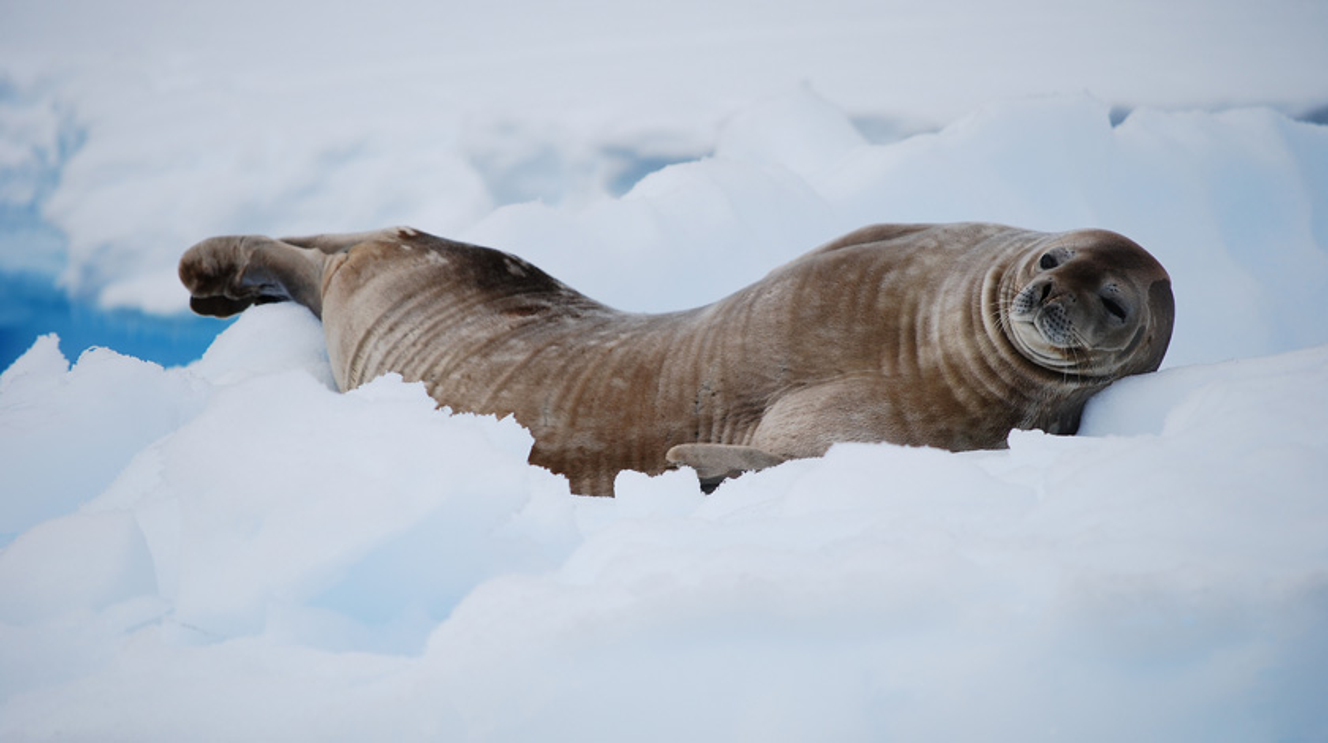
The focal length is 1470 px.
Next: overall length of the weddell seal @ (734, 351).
2.35 metres
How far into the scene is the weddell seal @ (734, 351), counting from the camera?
3.58 metres
